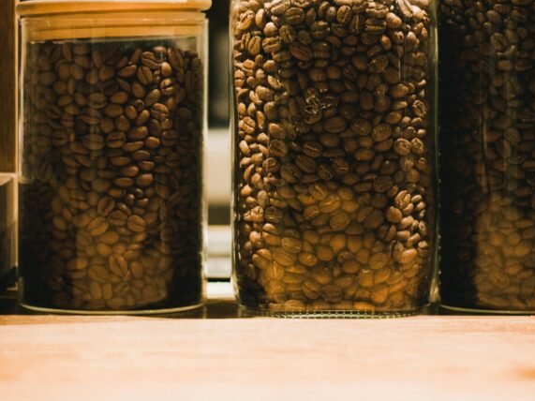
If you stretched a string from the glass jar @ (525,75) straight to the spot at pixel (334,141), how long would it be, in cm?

Around 10.5 centimeters, point to point.

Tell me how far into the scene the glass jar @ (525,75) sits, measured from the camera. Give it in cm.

Looks like 96.8 centimeters.

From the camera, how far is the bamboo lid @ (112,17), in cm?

It's 97.5 centimeters away.

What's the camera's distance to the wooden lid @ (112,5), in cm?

It's 97.3 centimeters away.

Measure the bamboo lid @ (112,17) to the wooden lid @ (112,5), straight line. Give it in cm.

~0.6 centimeters

